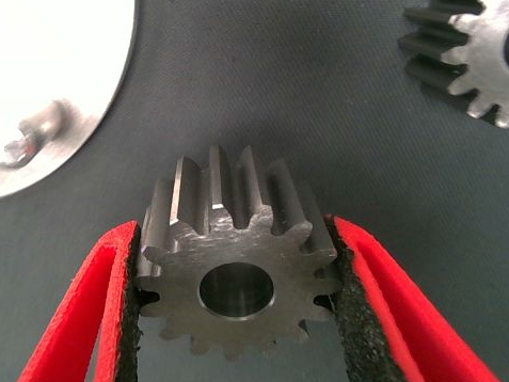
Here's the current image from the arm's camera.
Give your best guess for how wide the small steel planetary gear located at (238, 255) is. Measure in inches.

I'd put it at 1.5 inches.

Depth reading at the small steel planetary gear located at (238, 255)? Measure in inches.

I'd say 3.1 inches.

